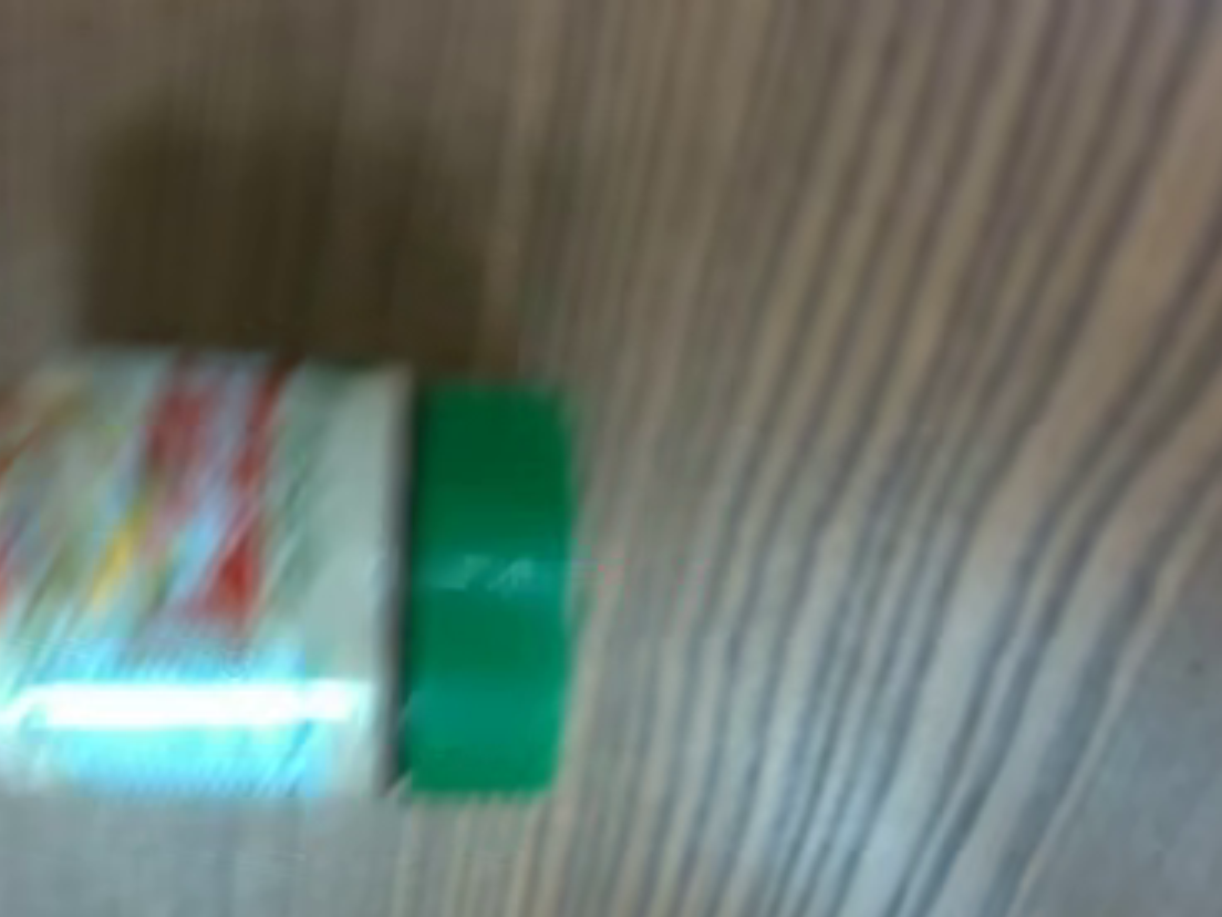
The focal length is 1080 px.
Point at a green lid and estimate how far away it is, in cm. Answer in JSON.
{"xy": [493, 436], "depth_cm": 16.2}
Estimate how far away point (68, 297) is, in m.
0.181
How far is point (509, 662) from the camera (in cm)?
15.0
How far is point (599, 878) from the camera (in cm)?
24.8
